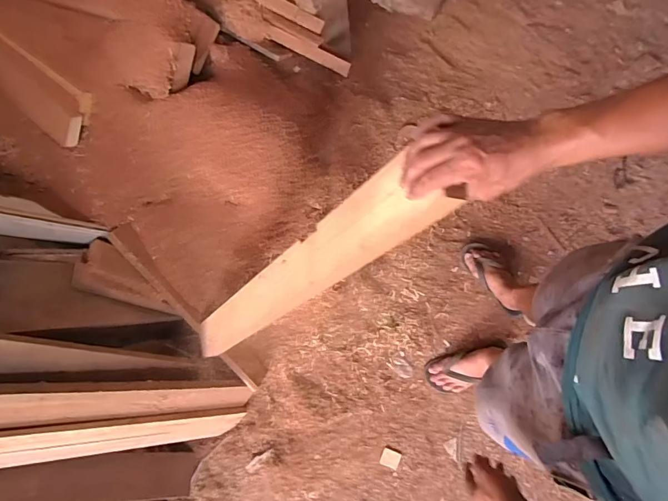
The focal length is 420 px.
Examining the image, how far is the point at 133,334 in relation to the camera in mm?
1159

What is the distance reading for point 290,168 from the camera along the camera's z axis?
116.5cm

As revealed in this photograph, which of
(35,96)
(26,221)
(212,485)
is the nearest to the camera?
(26,221)

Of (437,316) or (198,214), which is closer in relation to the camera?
(198,214)

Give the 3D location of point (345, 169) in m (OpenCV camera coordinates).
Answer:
(0.038, -0.262, 1.345)

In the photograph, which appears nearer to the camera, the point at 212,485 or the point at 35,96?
the point at 35,96

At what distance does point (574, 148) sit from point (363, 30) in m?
1.34

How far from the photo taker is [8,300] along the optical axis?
2.760 ft

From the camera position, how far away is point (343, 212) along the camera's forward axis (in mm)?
632

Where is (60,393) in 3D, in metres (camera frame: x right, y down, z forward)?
(-0.547, 0.286, 0.834)

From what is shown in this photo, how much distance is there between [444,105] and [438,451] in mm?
1186

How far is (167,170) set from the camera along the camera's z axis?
1.10 m

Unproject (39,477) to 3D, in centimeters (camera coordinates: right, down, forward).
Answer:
(-66.2, 51.2, 93.9)

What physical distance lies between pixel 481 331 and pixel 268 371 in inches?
27.22

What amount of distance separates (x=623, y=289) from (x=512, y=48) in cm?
152.3

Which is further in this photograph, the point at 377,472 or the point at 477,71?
the point at 477,71

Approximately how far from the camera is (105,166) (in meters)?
1.12

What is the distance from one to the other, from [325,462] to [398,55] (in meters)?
1.44

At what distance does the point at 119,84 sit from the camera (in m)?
1.04

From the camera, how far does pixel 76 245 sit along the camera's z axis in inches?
42.36

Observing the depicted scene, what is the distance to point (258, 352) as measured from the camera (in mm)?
1255

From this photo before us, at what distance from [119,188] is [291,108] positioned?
21.14 inches

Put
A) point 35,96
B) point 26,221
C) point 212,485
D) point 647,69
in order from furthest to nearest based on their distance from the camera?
point 647,69, point 212,485, point 35,96, point 26,221
